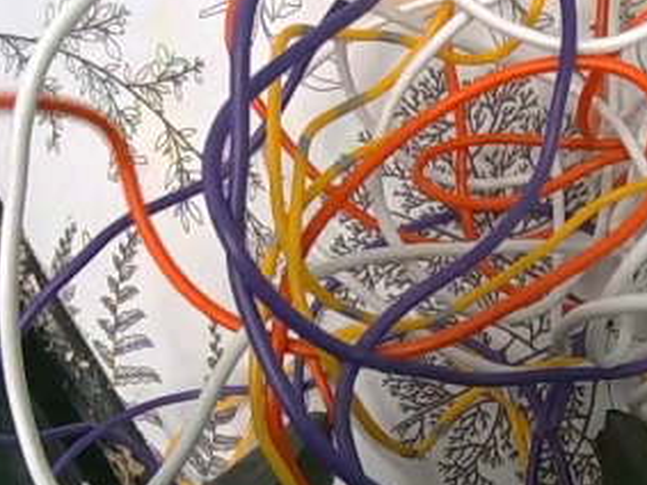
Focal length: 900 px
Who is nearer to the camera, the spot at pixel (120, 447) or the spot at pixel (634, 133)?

The spot at pixel (634, 133) is closer.

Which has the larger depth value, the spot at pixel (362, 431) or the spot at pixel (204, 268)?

That's the spot at pixel (204, 268).

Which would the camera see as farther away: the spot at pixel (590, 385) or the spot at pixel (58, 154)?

the spot at pixel (58, 154)

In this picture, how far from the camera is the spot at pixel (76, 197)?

Maybe 22.2 cm.

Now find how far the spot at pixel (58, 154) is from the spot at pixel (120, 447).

That's roughly 7.3 cm.

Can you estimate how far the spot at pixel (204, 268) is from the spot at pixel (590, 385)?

roughly 8.9 cm

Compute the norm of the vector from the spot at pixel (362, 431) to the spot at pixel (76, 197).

9.3 cm or so.

